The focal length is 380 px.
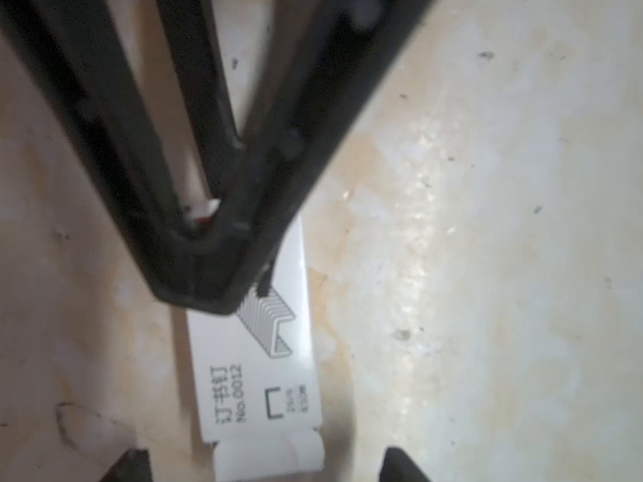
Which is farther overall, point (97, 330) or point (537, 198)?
point (537, 198)

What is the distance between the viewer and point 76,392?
9.7 centimetres

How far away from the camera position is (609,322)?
0.12 metres

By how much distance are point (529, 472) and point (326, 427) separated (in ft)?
0.20

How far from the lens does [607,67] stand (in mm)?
123

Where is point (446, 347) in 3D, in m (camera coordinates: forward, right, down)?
(0.117, 0.035, 0.029)

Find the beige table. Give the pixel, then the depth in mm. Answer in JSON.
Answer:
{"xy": [538, 213], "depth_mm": 120}

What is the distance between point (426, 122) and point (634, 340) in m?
0.09

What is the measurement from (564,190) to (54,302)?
0.15 metres

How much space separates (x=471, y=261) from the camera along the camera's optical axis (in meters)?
0.12

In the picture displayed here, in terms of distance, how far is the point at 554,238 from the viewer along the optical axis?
121 millimetres

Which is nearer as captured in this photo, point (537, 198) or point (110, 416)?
point (110, 416)

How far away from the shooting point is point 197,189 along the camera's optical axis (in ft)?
0.34

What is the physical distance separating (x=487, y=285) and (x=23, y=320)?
0.13 meters

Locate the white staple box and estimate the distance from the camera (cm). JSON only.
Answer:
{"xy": [253, 378], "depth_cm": 9.2}

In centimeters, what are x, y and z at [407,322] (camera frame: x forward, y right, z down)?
(11.4, 2.3, 2.2)

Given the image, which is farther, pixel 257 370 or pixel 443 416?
pixel 443 416

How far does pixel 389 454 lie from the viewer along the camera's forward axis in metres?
0.09

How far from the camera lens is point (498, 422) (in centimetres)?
12.0
